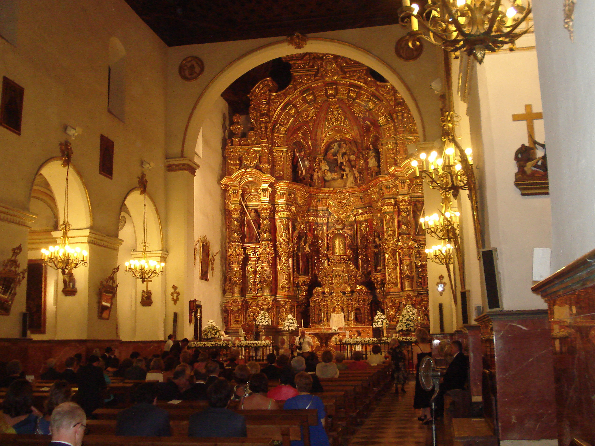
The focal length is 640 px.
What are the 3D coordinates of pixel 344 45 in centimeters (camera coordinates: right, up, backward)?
(126, 480, -1737)

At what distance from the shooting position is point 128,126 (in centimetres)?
1541

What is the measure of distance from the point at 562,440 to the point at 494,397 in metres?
2.38

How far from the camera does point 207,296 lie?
21496mm

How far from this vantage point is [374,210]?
24367 millimetres

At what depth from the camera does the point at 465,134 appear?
1029cm

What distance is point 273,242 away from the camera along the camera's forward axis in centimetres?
2362

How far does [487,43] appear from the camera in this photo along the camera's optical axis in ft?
16.4

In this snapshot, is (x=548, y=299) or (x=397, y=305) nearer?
(x=548, y=299)

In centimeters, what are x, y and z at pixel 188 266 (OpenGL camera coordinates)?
(-287, -114, -1685)

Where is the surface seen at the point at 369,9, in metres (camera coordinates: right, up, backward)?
(1.85, 5.54, -16.62)

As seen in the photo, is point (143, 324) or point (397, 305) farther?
point (397, 305)

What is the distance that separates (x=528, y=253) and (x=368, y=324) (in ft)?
59.1

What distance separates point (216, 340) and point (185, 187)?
4.19m

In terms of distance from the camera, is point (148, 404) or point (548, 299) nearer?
point (548, 299)

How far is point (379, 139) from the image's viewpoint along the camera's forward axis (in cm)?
2443

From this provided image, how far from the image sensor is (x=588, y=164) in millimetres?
2642

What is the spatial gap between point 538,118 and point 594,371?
3900mm

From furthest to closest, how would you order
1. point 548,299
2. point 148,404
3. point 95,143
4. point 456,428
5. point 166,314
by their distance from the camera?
point 166,314, point 95,143, point 456,428, point 148,404, point 548,299

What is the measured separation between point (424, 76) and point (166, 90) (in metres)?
7.02

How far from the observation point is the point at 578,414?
281 centimetres

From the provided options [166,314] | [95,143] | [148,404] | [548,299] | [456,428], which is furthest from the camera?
[166,314]

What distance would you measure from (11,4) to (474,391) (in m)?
9.94
